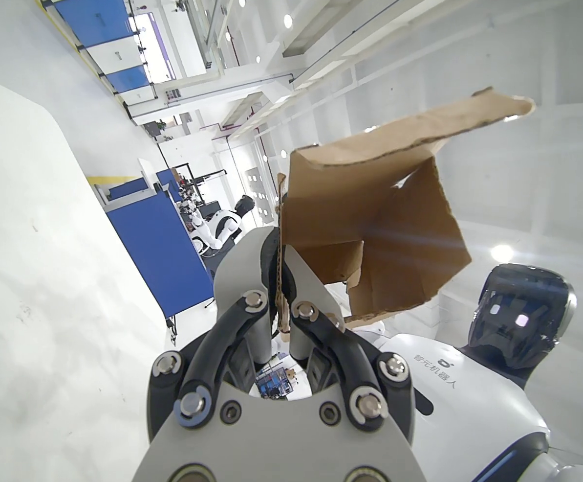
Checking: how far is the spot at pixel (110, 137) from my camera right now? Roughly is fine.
11 ft or so.
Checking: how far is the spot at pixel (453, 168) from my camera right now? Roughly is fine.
13 ft or so.
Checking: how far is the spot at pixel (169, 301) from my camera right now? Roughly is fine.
4 ft or so.
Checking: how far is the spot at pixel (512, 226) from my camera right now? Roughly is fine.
12 ft or so.
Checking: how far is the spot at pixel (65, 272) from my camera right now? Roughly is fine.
1 ft or so.
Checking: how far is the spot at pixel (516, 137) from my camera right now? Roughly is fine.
10 ft or so.
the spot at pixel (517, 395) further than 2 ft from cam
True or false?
False.
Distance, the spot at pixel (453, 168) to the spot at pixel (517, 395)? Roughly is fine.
That's roughly 15 ft.
